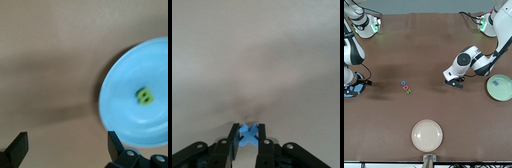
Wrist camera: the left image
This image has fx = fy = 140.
[request] How far apart are the jaw tips and the plate at pixel [160, 122] (centimeters)? Roughly is fine.
[reply] 20 centimeters away.
